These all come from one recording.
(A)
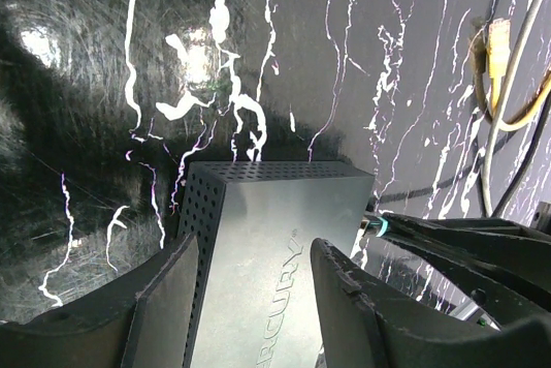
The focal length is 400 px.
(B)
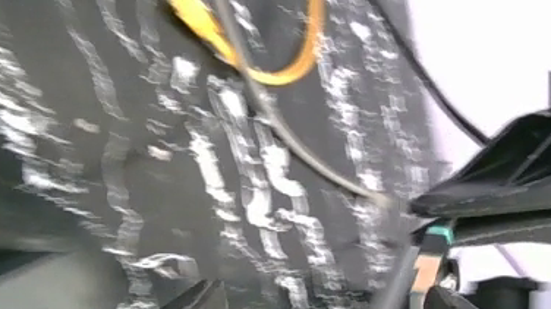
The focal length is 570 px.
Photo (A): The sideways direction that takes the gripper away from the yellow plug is left.
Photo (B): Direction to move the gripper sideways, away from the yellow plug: right.
